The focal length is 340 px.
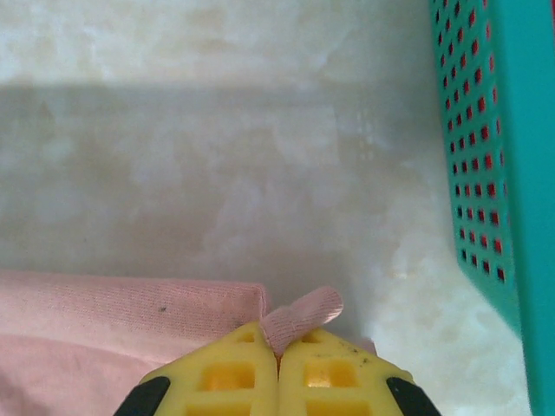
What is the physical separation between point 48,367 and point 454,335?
224 mm

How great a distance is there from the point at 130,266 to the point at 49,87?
0.349 feet

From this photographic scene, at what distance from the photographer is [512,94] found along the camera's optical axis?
79 mm

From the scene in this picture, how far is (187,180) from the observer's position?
185 millimetres

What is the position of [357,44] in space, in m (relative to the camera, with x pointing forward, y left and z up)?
(0.183, -0.043, 0.090)

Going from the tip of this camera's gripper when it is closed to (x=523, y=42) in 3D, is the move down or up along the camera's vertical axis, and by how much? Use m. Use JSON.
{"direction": "up", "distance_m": 0.074}

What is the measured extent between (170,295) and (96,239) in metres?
0.058

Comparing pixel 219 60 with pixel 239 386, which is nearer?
pixel 239 386

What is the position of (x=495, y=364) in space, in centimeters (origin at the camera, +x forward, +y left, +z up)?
(18.8, -12.2, -8.5)

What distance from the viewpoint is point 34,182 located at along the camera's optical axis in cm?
18.5

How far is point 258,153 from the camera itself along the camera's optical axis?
18.5 cm

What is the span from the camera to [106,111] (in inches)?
7.23

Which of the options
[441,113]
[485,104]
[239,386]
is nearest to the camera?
[239,386]

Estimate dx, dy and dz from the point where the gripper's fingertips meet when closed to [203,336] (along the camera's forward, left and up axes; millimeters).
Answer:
(69, 36, -24)

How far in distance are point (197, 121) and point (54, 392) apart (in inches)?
6.58

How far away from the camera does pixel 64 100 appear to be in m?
0.183

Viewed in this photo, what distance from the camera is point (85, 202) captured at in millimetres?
185

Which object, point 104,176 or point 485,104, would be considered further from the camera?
point 104,176

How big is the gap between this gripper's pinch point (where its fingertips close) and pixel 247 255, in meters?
0.095

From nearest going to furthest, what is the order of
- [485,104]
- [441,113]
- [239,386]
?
1. [239,386]
2. [485,104]
3. [441,113]

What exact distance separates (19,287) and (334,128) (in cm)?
18.4

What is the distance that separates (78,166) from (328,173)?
0.446 ft

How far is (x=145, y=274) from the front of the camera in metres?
0.186

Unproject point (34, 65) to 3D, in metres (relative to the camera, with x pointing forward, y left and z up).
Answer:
(0.183, 0.132, 0.079)

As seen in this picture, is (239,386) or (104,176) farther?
(104,176)

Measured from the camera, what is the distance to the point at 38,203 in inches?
7.28

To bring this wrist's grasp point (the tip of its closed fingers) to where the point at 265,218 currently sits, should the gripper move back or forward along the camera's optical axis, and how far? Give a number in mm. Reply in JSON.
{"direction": "forward", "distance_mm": 93}
